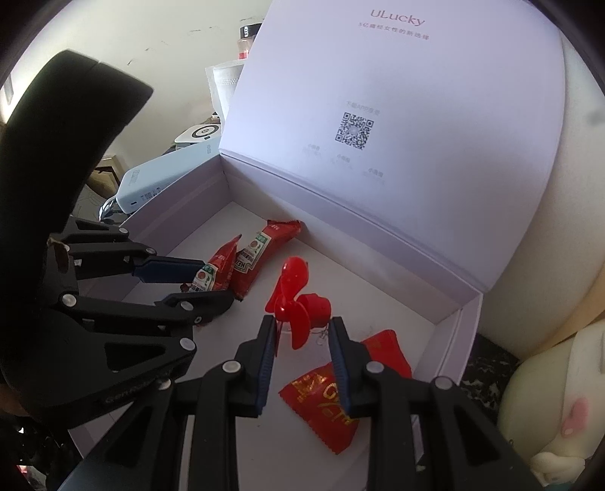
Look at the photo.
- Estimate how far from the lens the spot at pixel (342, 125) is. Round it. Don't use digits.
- twelve centimetres
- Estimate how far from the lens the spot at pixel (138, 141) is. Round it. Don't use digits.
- forty-six centimetres
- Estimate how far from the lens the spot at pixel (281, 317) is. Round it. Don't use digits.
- eleven centimetres
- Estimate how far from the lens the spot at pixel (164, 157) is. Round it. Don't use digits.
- twenty-three centimetres
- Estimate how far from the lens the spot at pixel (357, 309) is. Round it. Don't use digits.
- sixteen centimetres
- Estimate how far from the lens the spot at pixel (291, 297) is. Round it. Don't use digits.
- eleven centimetres
